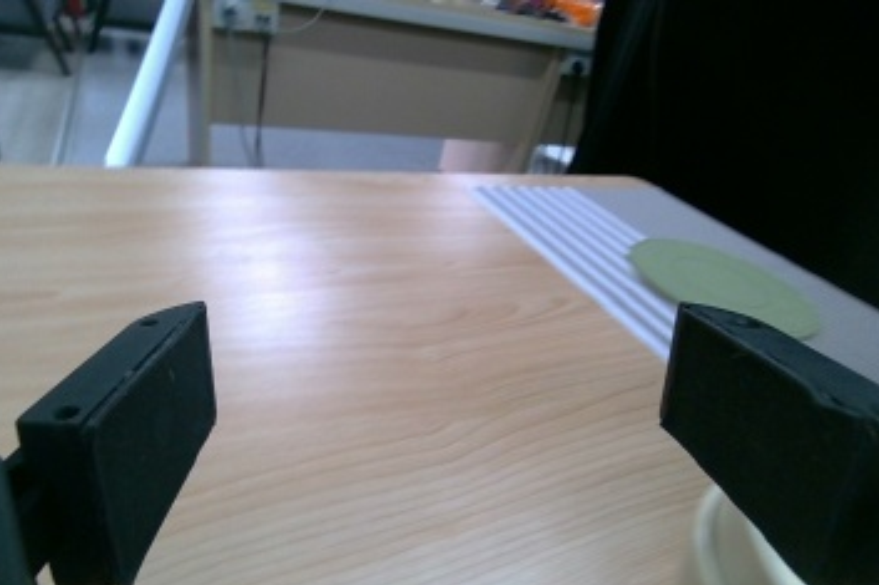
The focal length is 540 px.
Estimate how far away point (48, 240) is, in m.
0.356
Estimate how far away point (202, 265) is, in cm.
36.6
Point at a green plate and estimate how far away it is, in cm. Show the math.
Location: (695, 275)
Endpoints: (632, 255), (815, 311)
Size in pixels = √((815 - 632)² + (311 - 255)²) = 191 px
Actual size ≈ 16.4 cm
Distance from the camera = focal length × actual size / size in pixels = 540 × 16.4 / 191 = 46.4 cm
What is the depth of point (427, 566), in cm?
21.7
